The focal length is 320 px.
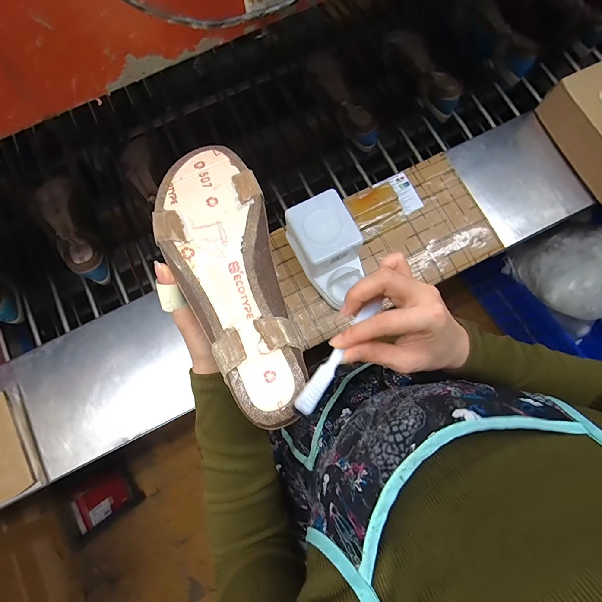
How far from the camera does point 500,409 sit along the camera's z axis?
0.688 feet

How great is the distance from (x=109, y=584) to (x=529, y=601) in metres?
1.71

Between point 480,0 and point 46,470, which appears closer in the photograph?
point 46,470

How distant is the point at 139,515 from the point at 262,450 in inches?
52.46

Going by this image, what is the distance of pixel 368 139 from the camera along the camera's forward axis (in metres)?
0.70

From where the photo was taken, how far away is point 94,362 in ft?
1.94

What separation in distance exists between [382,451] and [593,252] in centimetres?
109.6

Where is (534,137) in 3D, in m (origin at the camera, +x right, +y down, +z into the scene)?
(0.505, -0.353, 0.690)

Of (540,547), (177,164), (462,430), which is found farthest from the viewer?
(177,164)

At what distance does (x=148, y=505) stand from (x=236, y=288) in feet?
4.81

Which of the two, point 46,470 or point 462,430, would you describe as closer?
point 462,430

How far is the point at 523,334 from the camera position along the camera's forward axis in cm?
123.8

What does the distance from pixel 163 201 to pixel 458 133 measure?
761 millimetres

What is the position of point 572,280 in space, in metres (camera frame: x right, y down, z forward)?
(0.796, -0.060, 0.935)

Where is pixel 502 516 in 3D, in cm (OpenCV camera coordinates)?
(10.4, 11.1, 16.5)

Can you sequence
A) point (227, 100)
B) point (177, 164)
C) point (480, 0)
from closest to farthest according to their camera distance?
point (177, 164)
point (480, 0)
point (227, 100)

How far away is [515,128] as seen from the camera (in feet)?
2.24

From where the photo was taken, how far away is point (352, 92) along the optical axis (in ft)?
2.27

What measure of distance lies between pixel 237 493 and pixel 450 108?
84.3 centimetres

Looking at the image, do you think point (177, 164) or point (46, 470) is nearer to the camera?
point (177, 164)

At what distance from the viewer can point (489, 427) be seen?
0.633 feet

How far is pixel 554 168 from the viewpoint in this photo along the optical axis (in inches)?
26.92

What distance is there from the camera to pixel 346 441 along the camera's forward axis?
24.2 centimetres
